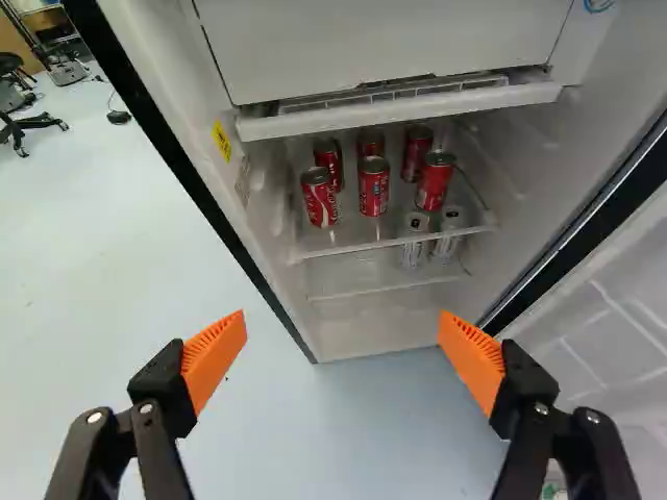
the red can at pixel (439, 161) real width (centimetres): 4.7
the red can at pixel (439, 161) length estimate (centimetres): 11.0
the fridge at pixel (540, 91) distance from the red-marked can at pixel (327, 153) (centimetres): 32.9
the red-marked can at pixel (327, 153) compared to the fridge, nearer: fridge
